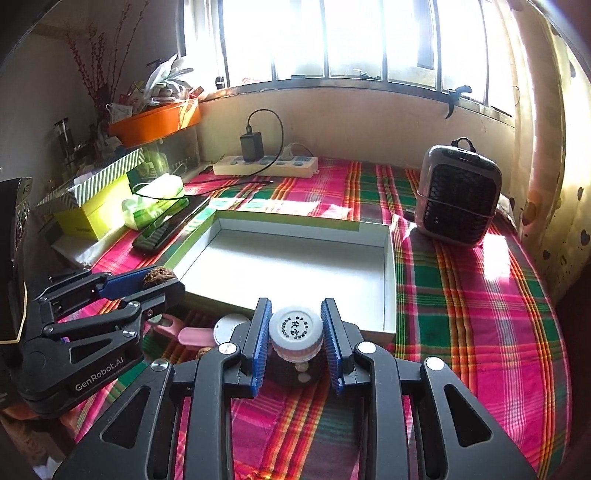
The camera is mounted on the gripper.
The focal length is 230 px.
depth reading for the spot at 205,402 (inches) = 1.9
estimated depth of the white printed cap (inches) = 4.0
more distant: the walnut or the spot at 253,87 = spot at 253,87
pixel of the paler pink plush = Can't see any paler pink plush
